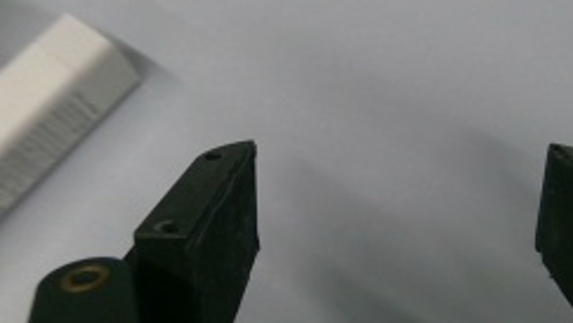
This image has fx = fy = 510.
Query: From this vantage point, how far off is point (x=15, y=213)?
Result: 147 mm.
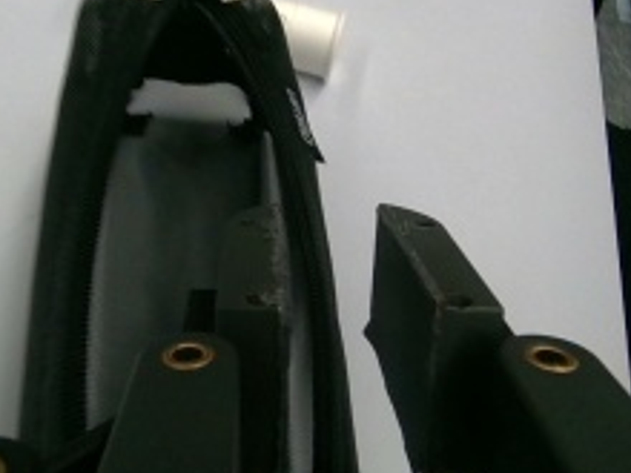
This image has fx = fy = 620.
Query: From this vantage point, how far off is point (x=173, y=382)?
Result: 67 mm.
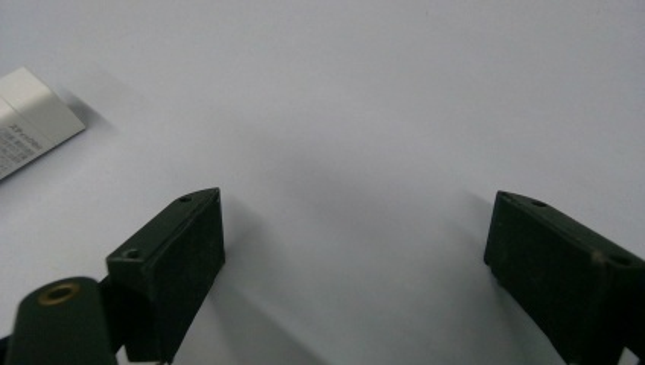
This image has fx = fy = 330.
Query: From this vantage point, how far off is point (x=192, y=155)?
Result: 118 mm.
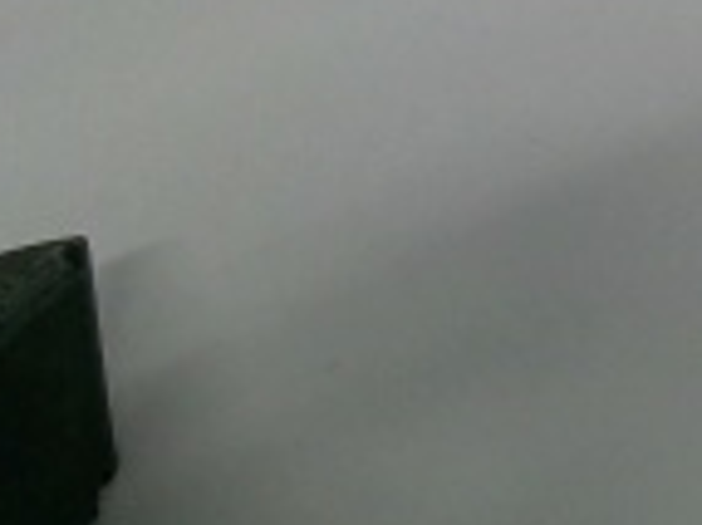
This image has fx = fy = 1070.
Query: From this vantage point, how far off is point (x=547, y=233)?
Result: 111 mm.
